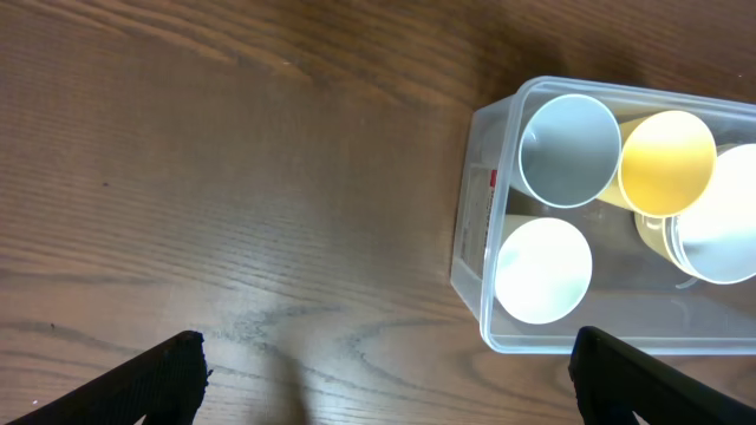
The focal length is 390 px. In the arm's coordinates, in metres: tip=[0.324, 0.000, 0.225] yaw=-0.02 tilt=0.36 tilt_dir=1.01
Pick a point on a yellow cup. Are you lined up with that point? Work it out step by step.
Yellow cup: pixel (667, 159)
Where the gripper would land: (326, 212)
Error right in the image ≈ 0.255 m
Error up in the image ≈ 0.046 m
Image right, in the arm's axes = (cos(yaw), sin(yaw)) = (cos(-0.02), sin(-0.02)) = (1.000, -0.020)
Image up, in the arm's axes = (-sin(yaw), cos(yaw)) = (0.020, 1.000)
Move = error right · image right + error up · image up = 0.255 · (1.000, -0.020) + 0.046 · (0.020, 1.000) = (0.256, 0.041) m
Target = tip + move = (0.324, 0.000) + (0.256, 0.041) = (0.580, 0.041) m
Distance to move = √(0.256² + 0.041²) = 0.259 m
Lined up (within 0.02 m)? 0.259 ≥ 0.02, so no
